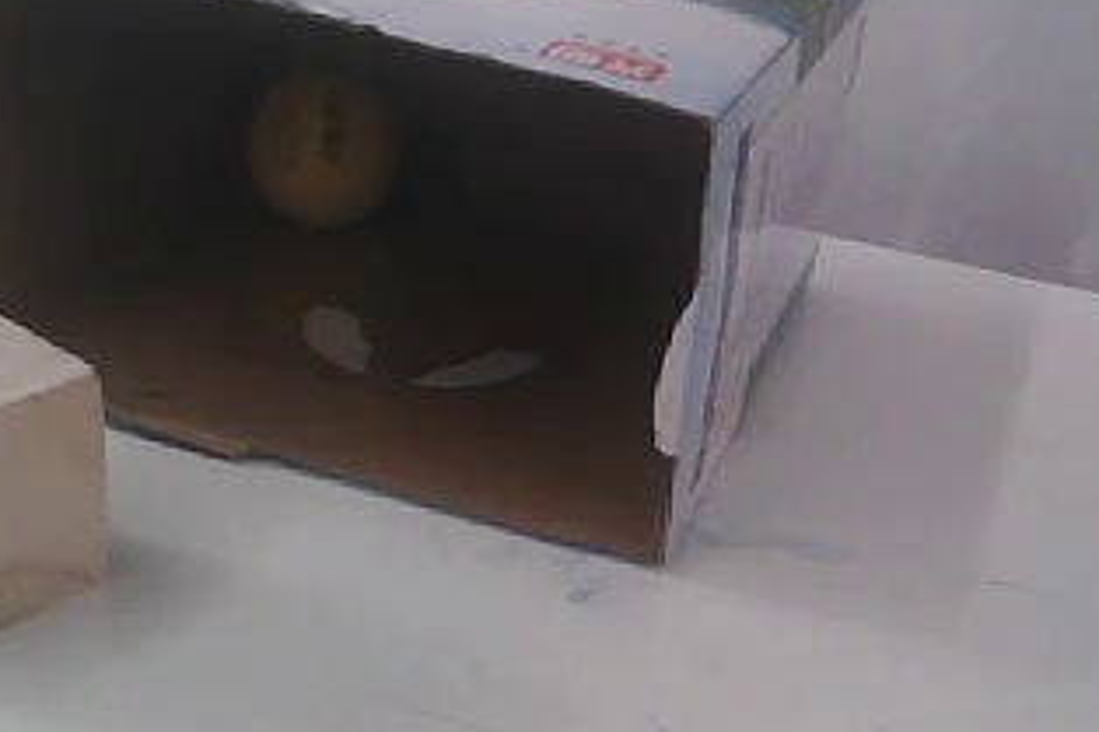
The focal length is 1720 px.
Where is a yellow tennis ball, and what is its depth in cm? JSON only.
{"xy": [327, 138], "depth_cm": 62.5}
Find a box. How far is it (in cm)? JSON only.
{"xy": [614, 75], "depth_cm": 43.5}
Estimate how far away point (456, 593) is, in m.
0.468
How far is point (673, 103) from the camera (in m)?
0.421
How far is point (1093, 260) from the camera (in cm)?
76.2
